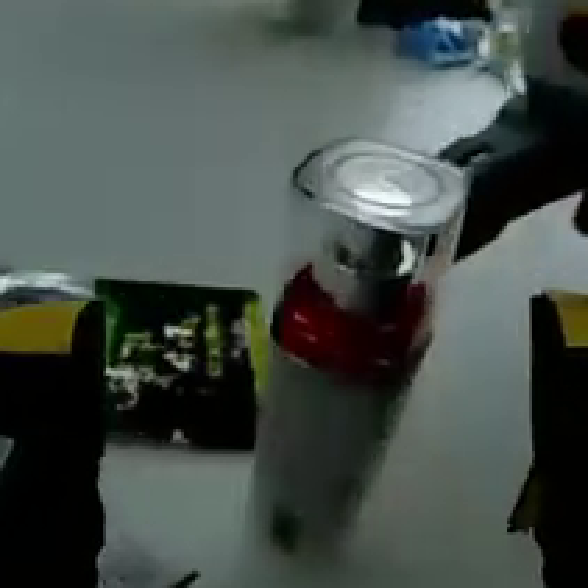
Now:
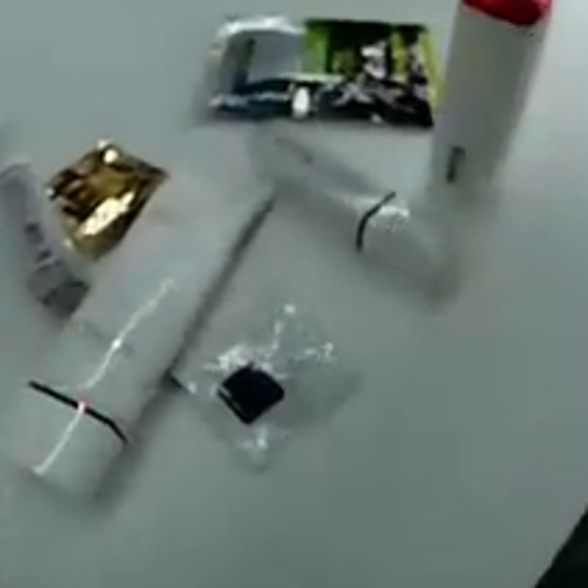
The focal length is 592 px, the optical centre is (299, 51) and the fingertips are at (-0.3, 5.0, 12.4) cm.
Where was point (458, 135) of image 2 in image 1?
[288, 492]
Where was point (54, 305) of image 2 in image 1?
out of view
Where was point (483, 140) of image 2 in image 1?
[324, 512]
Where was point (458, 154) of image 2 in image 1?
[291, 521]
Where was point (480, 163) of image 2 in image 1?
[318, 538]
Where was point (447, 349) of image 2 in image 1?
out of view
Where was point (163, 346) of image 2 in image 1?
out of view
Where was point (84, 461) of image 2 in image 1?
out of view
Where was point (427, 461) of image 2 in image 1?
out of view
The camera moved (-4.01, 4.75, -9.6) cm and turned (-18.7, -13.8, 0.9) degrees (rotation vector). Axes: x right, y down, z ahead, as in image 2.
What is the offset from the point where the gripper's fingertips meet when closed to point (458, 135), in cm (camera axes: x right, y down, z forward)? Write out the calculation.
Match in image 1: (288, 492)
Lens distortion: too large to triangulate
Estimated depth ≈ 27.6 cm
Right of the camera ≈ 7.7 cm
Down from the camera ≈ 4.0 cm
From the fingertips = (right, down, depth) - fingertips = (7.7, 4.0, 27.6) - (-0.3, 5.0, 12.4) = (8.0, -1.0, 15.2) cm
Is that point where the fingertips would close? no
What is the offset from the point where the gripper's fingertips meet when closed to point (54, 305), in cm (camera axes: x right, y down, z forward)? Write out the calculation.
Match in image 1: out of view, so can't triangulate
Estimated depth ≈ 23.6 cm
Right of the camera ≈ -11.2 cm
Down from the camera ≈ 11.6 cm
From the fingertips = (right, down, depth) - fingertips = (-11.2, 11.6, 23.6) - (-0.3, 5.0, 12.4) = (-10.9, 6.6, 11.2) cm
Is that point where the fingertips would close? no
